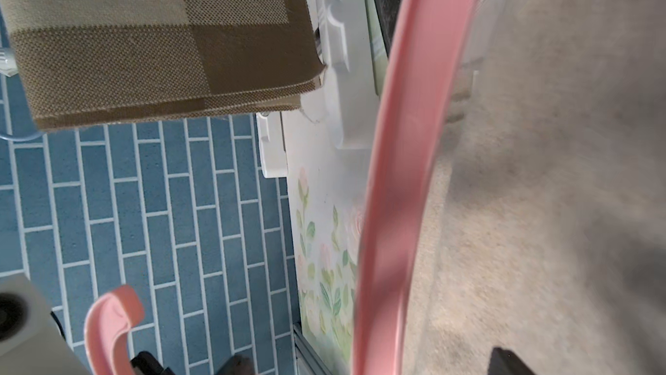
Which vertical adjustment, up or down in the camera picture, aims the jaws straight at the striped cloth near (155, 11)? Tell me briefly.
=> Looks like up.
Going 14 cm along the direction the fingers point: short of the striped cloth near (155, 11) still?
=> Yes
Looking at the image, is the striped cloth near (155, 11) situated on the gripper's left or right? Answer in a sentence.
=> The answer is left.
